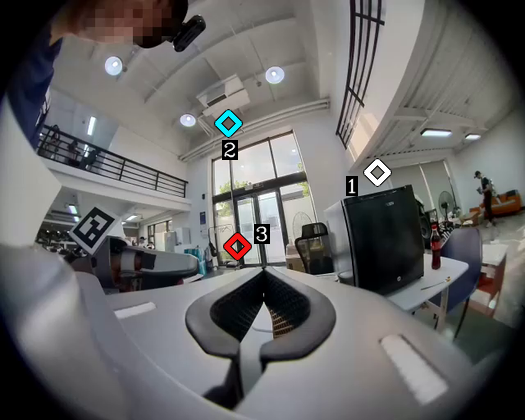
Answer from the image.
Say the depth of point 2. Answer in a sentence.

Judging by eye, point 2 is 4.25 m from the camera.

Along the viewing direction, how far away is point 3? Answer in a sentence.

The distance from the camera to point 3 is 3.96 m.

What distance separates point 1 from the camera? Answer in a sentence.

The camera is separated from point 1 by 2.56 m.

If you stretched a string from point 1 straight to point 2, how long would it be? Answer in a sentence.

Point 1 and point 2 are 5.32 m apart.

